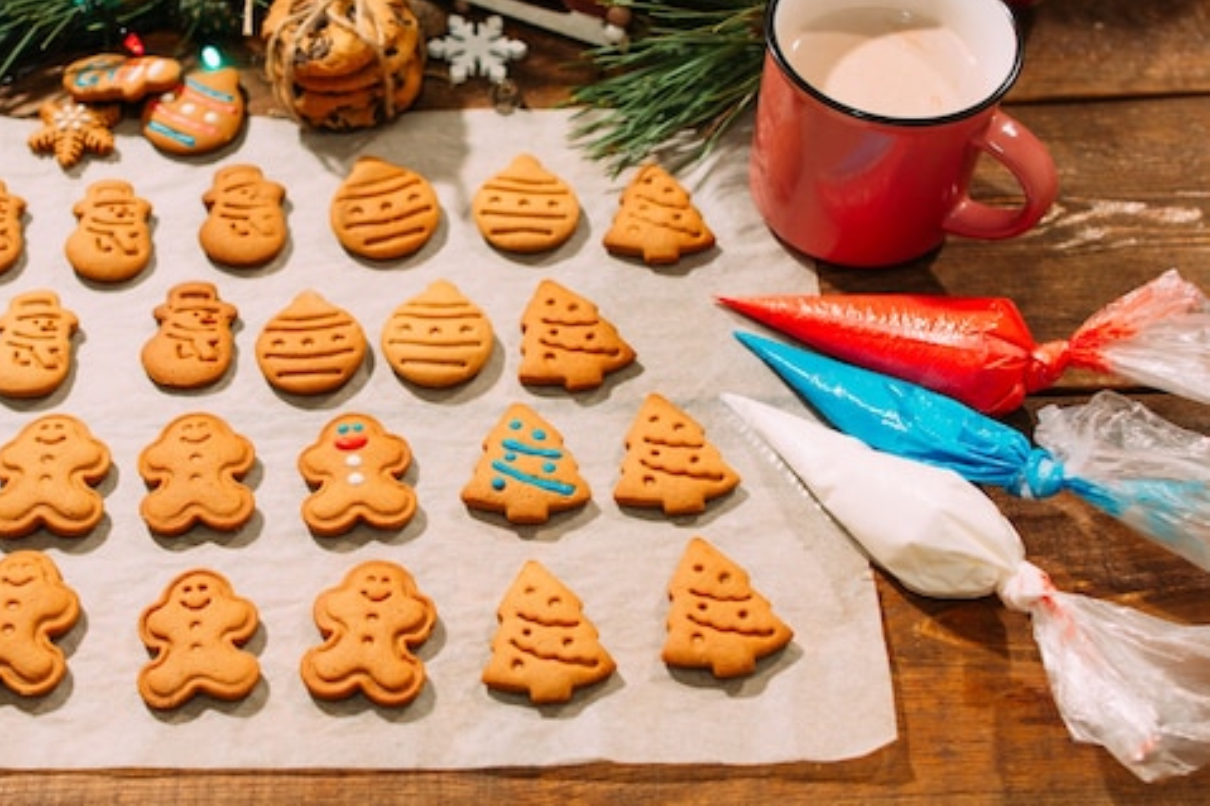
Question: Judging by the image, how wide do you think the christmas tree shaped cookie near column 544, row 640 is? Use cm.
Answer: Approximately 4.7 centimetres.

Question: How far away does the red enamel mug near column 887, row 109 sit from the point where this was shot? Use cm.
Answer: Somewhere near 86.4 centimetres.

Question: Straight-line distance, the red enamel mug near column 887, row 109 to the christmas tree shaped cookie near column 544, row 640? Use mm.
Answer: About 224 millimetres.

